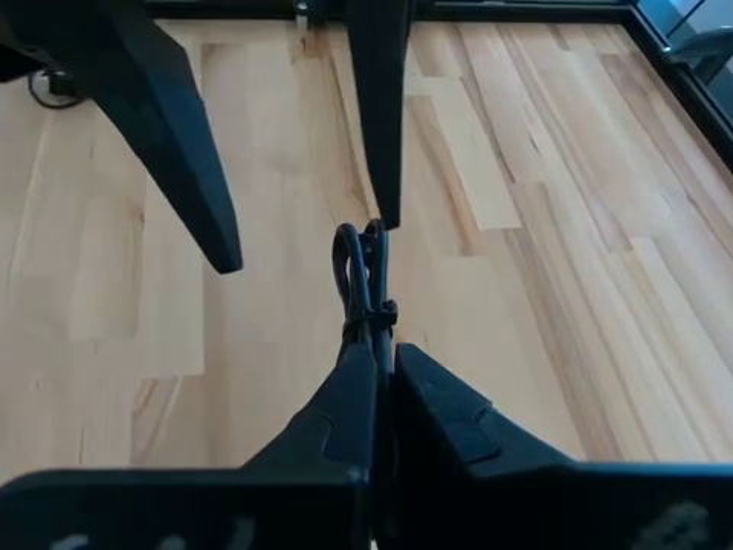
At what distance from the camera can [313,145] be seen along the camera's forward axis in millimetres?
458

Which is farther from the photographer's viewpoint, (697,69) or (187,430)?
(697,69)

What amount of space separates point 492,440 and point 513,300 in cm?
35.0

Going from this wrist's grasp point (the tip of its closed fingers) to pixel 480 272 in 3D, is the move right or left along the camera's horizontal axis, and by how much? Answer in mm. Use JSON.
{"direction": "right", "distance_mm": 88}

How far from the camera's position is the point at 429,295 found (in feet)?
1.283

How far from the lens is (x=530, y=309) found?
0.399 metres

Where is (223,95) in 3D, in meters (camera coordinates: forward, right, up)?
(0.476, -0.140, 0.176)

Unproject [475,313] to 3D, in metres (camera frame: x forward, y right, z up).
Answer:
(0.388, 0.084, -0.030)

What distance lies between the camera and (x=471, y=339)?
375 millimetres

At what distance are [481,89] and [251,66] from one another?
246 mm

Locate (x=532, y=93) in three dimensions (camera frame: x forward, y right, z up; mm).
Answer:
(549, 180, 197)

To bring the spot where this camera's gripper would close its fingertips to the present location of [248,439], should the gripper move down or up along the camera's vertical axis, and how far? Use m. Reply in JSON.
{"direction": "down", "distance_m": 0.086}

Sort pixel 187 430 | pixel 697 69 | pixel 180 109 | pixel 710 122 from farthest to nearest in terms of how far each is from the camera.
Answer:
pixel 697 69
pixel 710 122
pixel 187 430
pixel 180 109

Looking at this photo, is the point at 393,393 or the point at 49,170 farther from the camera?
the point at 49,170

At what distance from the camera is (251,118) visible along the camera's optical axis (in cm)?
46.4

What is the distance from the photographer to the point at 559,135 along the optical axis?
20.40 inches

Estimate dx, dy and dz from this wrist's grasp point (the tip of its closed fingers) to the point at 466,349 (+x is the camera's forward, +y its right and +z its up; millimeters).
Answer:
(261, 69, -36)

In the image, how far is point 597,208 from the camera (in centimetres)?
47.0

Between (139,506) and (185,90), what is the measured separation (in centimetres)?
12.2

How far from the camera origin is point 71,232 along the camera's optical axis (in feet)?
1.212

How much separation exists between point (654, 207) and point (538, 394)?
0.244m

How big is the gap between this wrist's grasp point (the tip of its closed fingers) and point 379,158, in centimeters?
4.6

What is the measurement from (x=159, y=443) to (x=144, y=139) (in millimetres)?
246

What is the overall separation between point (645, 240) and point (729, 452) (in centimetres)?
18.4

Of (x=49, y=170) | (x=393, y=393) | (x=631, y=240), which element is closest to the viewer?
(x=393, y=393)

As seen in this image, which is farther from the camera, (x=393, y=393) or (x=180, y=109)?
(x=180, y=109)

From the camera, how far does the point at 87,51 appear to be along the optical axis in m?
0.107
